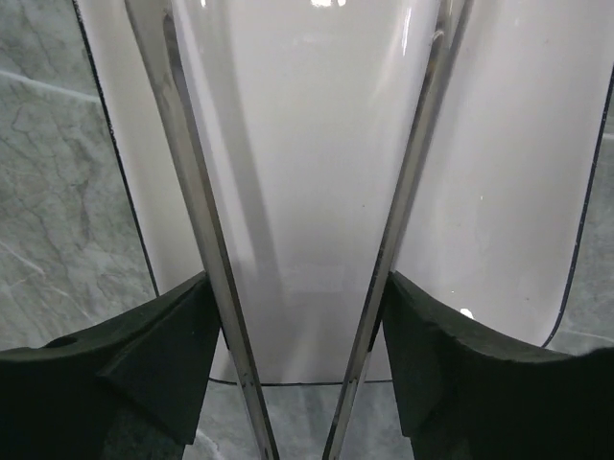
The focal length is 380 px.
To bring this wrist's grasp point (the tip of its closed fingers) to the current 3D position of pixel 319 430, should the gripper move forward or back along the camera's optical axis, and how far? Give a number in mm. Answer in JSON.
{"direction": "forward", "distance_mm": 62}

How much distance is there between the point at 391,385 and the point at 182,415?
0.126 m

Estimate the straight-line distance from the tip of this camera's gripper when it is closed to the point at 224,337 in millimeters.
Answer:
41

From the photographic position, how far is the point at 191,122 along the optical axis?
12.8cm

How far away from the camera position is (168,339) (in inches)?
3.73

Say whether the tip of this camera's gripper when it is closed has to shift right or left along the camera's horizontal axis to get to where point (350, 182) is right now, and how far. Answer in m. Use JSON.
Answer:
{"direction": "right", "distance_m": 0.019}

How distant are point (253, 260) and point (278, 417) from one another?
0.110 meters

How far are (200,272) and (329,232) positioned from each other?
50mm

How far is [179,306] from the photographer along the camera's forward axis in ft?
0.337

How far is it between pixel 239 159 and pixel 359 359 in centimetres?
9.3

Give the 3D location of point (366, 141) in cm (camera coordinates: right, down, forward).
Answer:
(1.9, -3.1, 13.6)

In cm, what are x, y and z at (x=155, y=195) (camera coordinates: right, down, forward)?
(-5.4, -1.1, 12.7)

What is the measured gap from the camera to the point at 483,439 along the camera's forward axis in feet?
0.207

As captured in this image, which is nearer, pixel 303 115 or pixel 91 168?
pixel 303 115

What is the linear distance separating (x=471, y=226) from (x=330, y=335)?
70mm

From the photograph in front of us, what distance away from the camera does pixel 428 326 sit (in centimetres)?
8.7

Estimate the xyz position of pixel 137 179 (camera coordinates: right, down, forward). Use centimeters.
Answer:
(-5.8, -1.6, 12.3)

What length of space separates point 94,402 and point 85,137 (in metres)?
0.120

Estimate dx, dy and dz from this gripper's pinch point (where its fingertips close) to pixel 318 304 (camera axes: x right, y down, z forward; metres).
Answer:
(0.007, 0.012, 0.003)

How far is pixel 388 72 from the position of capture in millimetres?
128

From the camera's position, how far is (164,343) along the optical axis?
9.2cm

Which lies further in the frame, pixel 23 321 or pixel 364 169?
pixel 23 321

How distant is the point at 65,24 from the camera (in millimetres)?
133

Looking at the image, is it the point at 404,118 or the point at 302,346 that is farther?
the point at 302,346

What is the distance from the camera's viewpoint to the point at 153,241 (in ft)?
0.431

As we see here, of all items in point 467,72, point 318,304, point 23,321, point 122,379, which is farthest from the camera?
point 23,321

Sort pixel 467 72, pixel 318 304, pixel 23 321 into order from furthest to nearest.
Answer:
pixel 23 321
pixel 318 304
pixel 467 72
